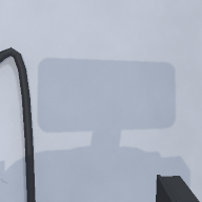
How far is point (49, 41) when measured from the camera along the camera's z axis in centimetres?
19.3

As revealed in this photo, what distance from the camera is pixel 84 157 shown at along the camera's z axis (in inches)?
7.86

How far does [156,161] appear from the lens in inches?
8.72

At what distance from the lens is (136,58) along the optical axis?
0.218 meters
